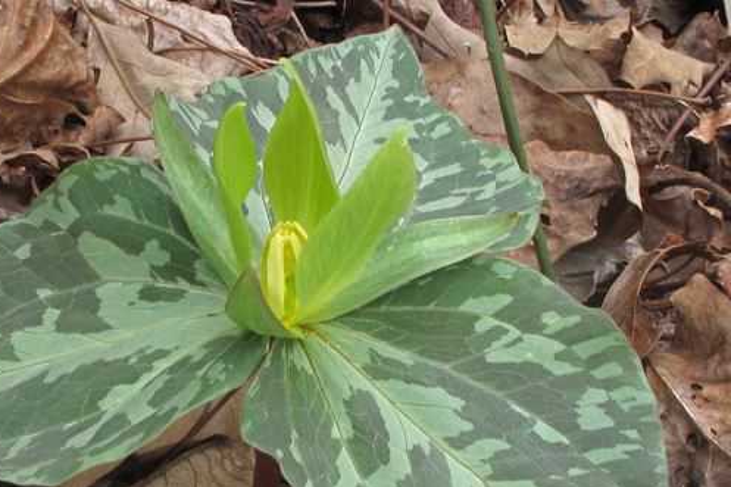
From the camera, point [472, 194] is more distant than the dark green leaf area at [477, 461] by 3.5 centimeters.
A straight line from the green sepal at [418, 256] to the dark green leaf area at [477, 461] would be 4.4 centimeters long.
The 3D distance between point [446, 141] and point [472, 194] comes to 1.7 centimeters.
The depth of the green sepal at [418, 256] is 21.4 centimeters.
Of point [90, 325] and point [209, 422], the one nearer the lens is point [90, 325].
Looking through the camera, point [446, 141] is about 25.0 centimeters away.
